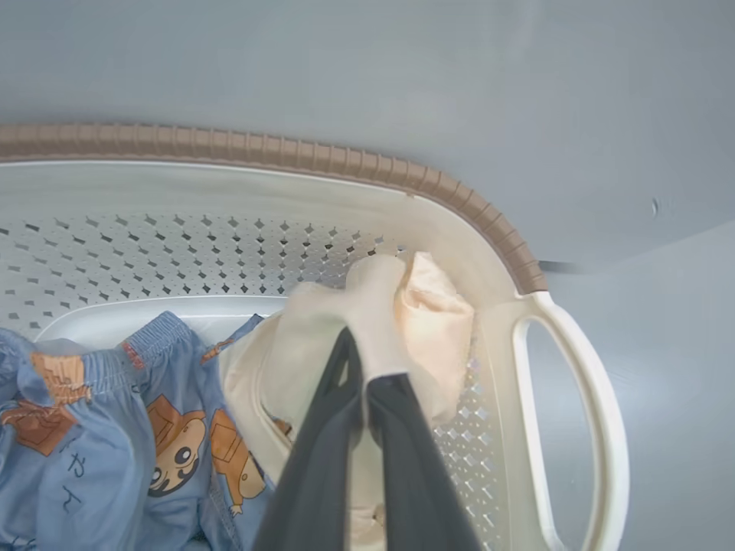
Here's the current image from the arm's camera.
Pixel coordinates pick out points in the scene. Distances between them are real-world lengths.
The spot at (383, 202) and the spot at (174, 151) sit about 80 millimetres from each other.
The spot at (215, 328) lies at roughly 222 millimetres from the camera.
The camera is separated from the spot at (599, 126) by 149 millimetres.
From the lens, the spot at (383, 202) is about 158 millimetres away.
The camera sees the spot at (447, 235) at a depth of 159 millimetres.
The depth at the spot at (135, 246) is 173 millimetres.
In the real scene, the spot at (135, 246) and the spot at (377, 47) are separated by 138 millimetres, point to point.
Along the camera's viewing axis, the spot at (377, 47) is 110 millimetres out.
